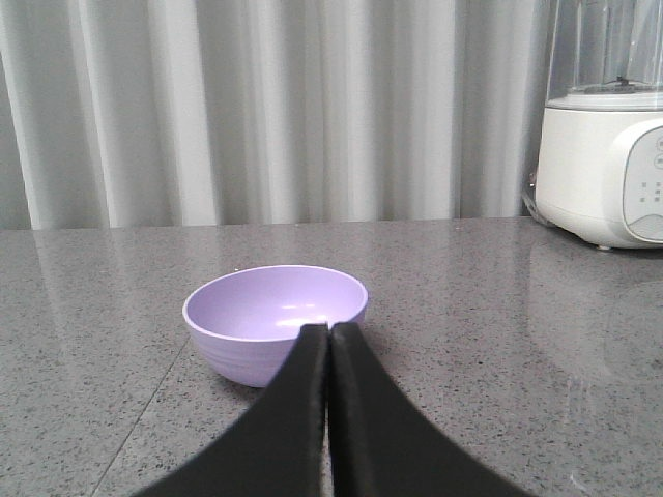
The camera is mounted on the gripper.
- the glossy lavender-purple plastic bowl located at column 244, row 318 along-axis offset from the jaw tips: 26.1 cm
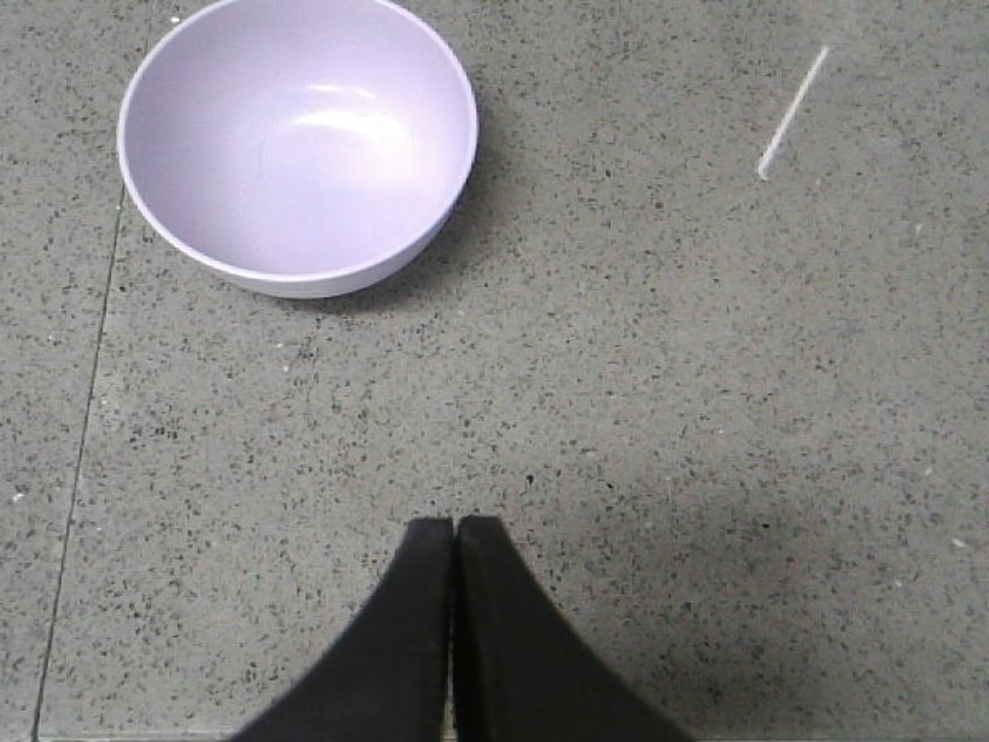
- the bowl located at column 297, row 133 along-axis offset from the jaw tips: 27.0 cm
